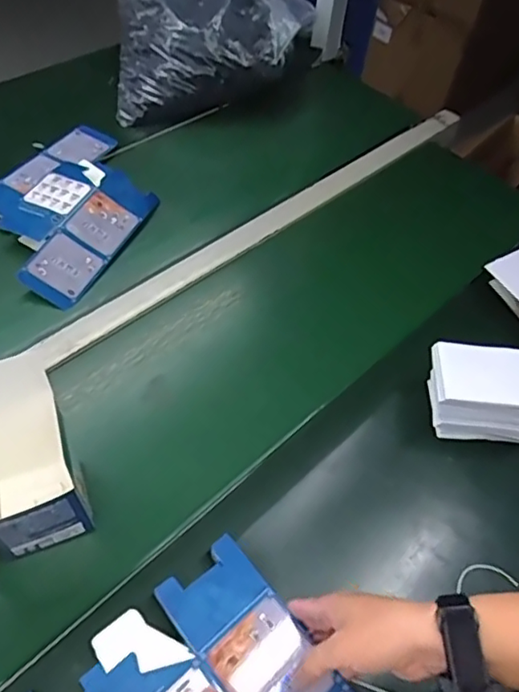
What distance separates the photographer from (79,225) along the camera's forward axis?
0.75 meters

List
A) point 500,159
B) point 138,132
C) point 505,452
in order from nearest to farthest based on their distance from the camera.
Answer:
point 505,452 < point 138,132 < point 500,159

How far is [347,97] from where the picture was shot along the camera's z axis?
3.679 feet

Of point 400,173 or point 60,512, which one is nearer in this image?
point 60,512

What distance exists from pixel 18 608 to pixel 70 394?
21.5 cm

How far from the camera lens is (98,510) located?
0.61m

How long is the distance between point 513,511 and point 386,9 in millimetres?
1780

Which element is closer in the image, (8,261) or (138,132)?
(8,261)

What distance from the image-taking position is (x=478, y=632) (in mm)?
378

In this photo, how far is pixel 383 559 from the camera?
0.57m

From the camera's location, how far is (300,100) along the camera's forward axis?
110.9 centimetres

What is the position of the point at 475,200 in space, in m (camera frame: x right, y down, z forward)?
(0.365, -0.246, 0.946)

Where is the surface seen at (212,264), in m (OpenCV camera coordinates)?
(-0.066, -0.114, 0.789)

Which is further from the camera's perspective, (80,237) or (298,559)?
(80,237)

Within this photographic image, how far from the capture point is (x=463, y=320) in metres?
0.75

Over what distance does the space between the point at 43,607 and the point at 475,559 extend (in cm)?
42.3

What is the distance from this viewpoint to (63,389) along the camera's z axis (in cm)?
64.9

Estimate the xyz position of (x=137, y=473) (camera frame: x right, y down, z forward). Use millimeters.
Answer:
(-136, 141, 644)

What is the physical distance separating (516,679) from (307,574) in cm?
22.1

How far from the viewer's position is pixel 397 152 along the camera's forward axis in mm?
945

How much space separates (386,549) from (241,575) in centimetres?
15.6

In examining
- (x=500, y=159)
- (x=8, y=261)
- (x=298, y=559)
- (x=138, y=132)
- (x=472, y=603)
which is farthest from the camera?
(x=500, y=159)

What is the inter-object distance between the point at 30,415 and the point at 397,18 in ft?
5.91
